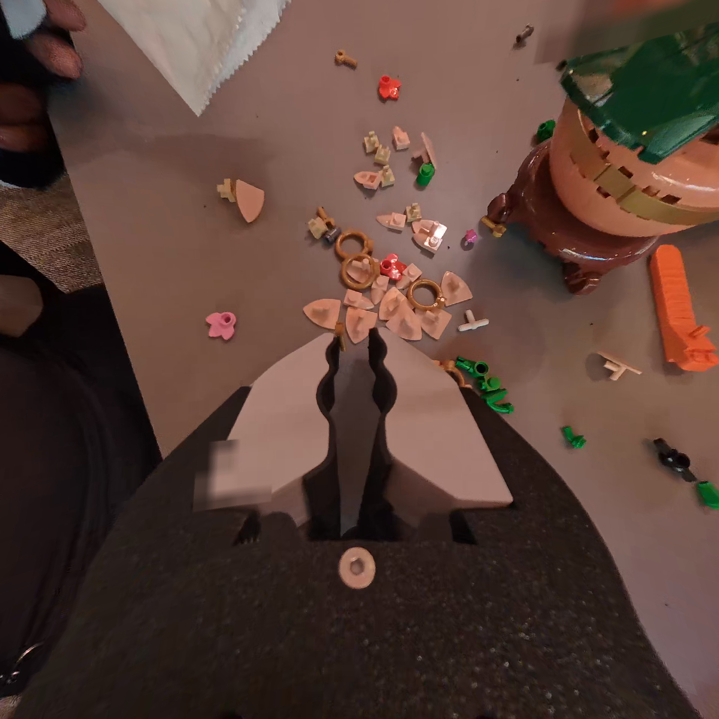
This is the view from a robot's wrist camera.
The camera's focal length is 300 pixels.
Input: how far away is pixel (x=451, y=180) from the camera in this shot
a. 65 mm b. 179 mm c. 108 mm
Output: b. 179 mm
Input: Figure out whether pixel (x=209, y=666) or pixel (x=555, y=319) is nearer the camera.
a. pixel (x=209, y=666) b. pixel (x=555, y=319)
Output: a. pixel (x=209, y=666)
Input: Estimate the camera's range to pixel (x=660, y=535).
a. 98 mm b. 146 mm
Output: b. 146 mm
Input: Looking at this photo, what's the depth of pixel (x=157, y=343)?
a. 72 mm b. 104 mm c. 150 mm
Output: c. 150 mm
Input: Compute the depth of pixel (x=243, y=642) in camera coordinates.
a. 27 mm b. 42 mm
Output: b. 42 mm
